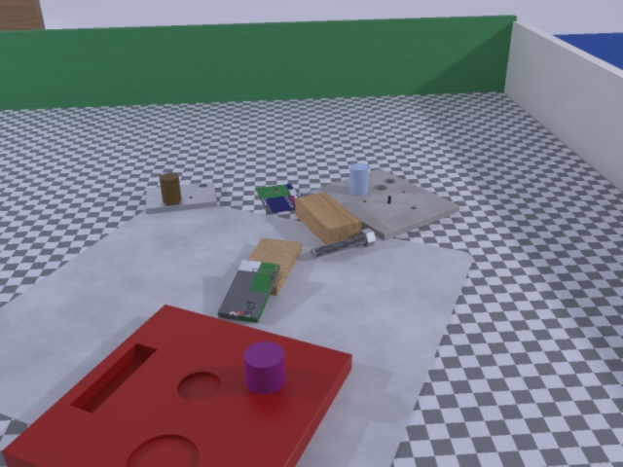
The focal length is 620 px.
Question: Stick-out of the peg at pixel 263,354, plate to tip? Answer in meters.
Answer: 0.028

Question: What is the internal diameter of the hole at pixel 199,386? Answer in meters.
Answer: 0.036

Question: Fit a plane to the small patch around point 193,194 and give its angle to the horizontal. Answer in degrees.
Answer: 0

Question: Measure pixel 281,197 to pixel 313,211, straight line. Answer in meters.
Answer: 0.116

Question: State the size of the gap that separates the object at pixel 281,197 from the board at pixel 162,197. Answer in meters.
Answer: 0.059

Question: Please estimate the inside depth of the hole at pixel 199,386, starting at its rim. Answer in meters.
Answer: 0.005

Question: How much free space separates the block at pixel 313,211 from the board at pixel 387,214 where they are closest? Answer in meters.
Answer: 0.005

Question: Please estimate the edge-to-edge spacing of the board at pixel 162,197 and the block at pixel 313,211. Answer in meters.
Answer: 0.114

